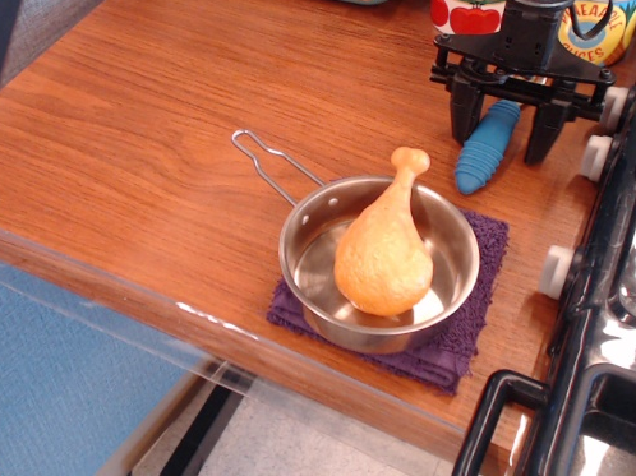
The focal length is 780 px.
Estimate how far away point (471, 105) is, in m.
0.467
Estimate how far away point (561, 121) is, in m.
0.448
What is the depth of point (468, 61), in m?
0.463
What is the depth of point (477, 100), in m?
0.475
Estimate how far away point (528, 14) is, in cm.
42.0
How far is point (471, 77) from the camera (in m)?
0.458
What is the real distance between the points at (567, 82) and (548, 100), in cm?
1.6
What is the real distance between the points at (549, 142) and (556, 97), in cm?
3.0
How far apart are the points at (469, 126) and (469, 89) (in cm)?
2.8
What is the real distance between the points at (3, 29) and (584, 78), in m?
0.350
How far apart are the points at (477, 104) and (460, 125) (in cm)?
1.7
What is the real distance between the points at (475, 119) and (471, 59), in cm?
4.7
